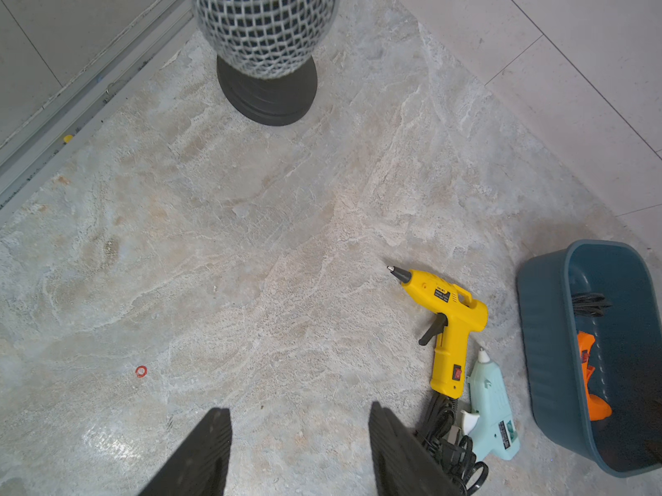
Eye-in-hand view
[request] Give the depth of the point at (24,351) relative to the camera. I need it in m.
[reply] 0.190 meters.
[request] Can you tell how far the point at (364,242) is from the camera in m?
[reply] Somewhere near 0.324 meters.
[request] How much further from the camera does the point at (595,275) appear to be than the point at (349,235) in m?
[reply] Close to 0.124 meters.
[request] The point at (65,138) or the point at (619,380), farther from camera?
[reply] The point at (619,380) is deeper.
